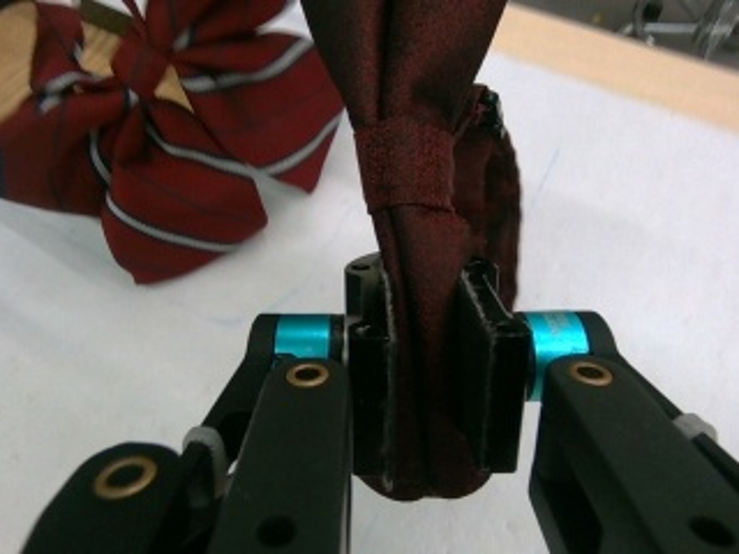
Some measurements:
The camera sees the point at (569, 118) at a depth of twenty-five centimetres.
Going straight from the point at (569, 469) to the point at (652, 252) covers eighteen centimetres.
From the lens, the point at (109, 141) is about seventeen centimetres away.
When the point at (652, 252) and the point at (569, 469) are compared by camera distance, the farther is the point at (652, 252).
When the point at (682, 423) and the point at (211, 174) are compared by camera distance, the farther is the point at (211, 174).
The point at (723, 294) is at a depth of twenty centimetres.
